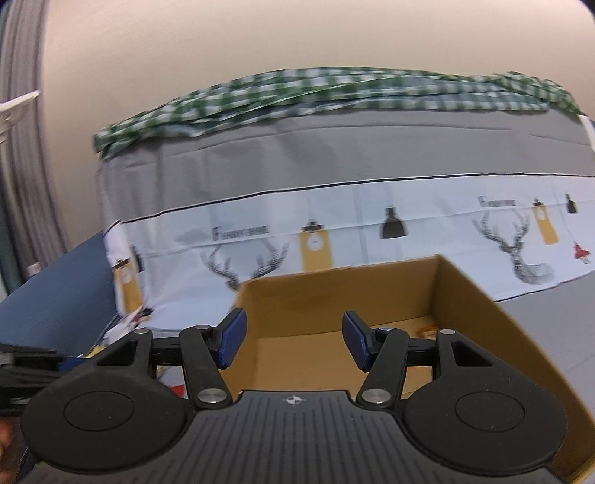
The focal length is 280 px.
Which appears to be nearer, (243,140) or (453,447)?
(453,447)

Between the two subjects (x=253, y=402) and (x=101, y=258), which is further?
(x=101, y=258)

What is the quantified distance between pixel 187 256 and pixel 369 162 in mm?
447

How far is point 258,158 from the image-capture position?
0.57m

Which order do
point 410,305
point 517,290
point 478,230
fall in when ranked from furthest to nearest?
1. point 478,230
2. point 517,290
3. point 410,305

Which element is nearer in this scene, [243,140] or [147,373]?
[147,373]

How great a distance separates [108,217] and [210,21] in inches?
25.34

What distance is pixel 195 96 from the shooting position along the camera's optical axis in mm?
610

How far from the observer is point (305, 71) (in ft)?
2.14

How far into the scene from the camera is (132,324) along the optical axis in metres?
0.49

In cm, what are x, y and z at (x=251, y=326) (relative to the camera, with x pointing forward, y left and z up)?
(36.0, 6.0, -10.3)

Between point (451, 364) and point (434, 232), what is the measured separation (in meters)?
0.55

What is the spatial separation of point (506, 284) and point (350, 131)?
1.549 feet

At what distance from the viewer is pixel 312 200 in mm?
567

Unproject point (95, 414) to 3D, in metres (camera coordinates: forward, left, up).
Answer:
(0.041, 0.044, -0.036)

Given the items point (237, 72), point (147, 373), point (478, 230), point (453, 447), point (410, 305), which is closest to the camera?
point (453, 447)

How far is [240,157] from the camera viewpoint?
1.857 feet

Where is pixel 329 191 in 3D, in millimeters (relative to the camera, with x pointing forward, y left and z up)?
(565, -70, 122)

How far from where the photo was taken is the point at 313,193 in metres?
0.57

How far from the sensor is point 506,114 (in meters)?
0.54

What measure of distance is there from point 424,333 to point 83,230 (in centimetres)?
107.9

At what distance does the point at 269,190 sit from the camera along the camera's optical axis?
1.873ft

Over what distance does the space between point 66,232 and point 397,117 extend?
1159mm
